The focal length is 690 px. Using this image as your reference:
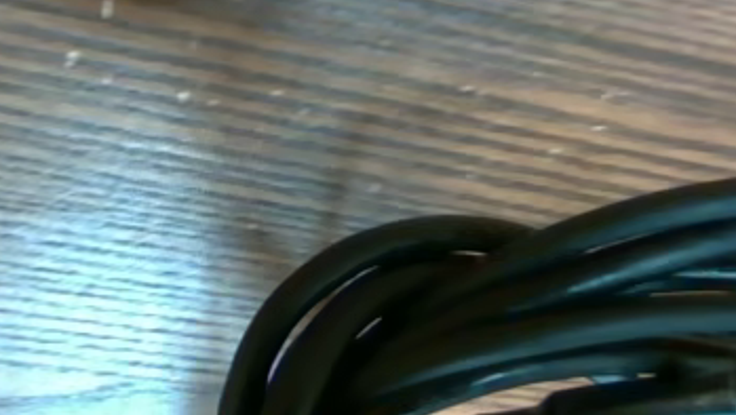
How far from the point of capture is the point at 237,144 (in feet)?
0.42

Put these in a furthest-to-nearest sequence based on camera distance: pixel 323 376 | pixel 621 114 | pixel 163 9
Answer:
pixel 621 114 > pixel 163 9 > pixel 323 376

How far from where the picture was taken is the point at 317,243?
13.9 cm

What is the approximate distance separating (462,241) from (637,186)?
0.08 m

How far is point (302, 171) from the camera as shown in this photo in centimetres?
13.2

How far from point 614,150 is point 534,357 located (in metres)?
0.08

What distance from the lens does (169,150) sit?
124mm

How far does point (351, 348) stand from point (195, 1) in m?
0.07

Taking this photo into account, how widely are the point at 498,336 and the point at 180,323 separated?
82 millimetres

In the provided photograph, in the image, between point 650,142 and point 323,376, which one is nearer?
point 323,376

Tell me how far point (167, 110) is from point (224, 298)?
4.2 cm

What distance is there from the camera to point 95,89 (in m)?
0.12

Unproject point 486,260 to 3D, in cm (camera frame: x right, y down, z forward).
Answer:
(1.3, 0.6, 8.3)

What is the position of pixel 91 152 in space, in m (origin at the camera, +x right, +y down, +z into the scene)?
(-0.051, -0.010, 0.121)

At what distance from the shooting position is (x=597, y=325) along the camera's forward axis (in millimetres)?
80

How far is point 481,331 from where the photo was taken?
0.08 meters

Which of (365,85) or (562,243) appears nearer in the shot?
(562,243)

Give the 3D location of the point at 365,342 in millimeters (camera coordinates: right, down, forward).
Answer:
(0, 16, 79)

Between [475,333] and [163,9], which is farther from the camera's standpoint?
[163,9]

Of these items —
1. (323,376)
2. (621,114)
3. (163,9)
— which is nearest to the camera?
(323,376)

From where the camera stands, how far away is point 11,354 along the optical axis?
0.441ft

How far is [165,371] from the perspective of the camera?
0.14 m
